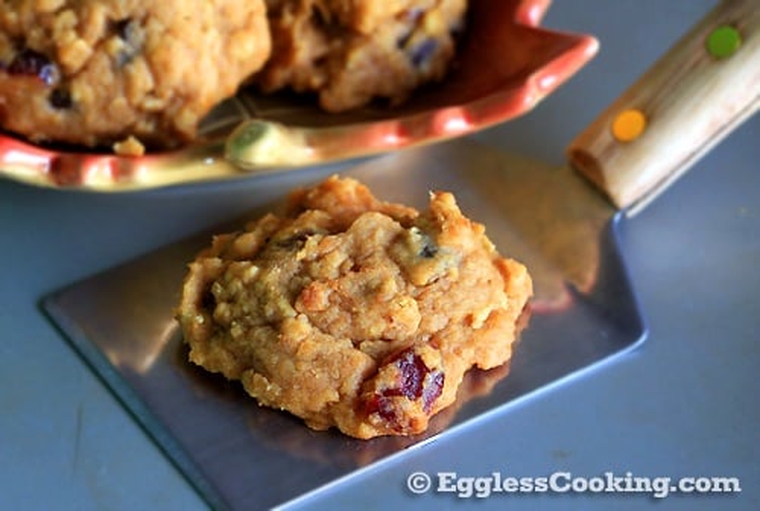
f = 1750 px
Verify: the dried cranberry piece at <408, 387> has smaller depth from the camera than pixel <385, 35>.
Yep
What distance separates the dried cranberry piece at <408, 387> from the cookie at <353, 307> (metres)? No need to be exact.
0.02 metres
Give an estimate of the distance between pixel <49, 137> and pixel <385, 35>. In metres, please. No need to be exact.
0.07 metres
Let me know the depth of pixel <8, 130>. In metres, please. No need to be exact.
0.34 metres
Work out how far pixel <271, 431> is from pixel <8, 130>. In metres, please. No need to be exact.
0.08 metres
